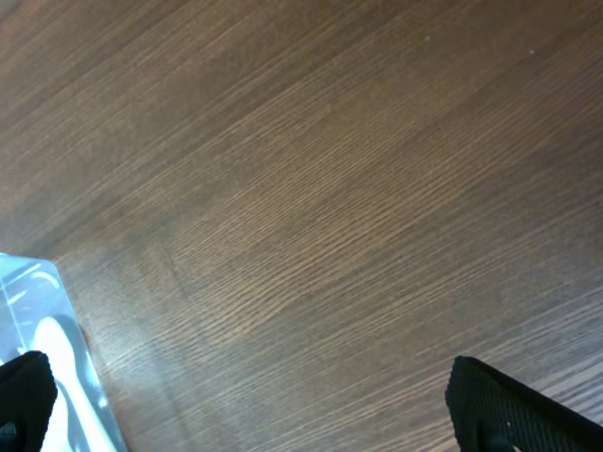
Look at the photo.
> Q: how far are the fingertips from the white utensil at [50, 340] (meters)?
Roughly 0.292 m.
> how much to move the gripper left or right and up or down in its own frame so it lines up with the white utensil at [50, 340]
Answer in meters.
0.164 m left; 0.152 m down.
